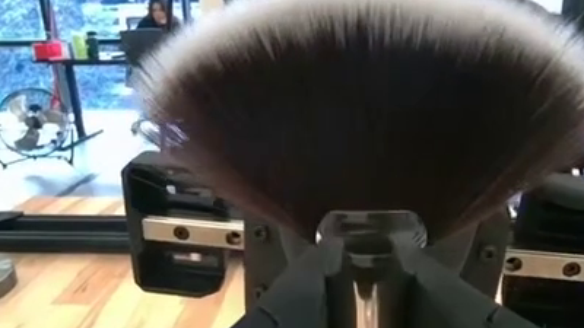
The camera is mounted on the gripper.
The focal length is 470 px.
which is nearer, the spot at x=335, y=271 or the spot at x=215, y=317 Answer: the spot at x=335, y=271
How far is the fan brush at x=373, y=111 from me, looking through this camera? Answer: 9.0 centimetres
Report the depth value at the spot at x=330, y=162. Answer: 9.6 centimetres
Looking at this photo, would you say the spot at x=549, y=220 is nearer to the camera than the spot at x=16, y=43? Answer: yes
